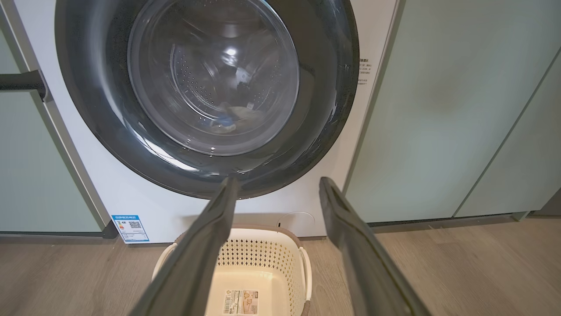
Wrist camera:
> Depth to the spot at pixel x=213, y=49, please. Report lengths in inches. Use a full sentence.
Relative to the camera, the spot at pixel x=213, y=49 sits at a depth of 14.5 in.
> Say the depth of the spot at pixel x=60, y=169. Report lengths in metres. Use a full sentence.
In this image, the depth of the spot at pixel x=60, y=169 is roughly 0.434 m.
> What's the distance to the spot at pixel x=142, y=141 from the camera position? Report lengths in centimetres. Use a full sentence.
The spot at pixel x=142, y=141 has a depth from the camera of 40.4 cm.
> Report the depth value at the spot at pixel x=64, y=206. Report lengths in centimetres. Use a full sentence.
From the viewpoint of this photo, the spot at pixel x=64, y=206 is 48.7 cm away.
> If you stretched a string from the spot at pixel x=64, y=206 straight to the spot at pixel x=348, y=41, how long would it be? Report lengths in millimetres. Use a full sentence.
The spot at pixel x=348, y=41 lies at a distance from the spot at pixel x=64, y=206 of about 696 mm.
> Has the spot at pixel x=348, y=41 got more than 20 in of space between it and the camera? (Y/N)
N
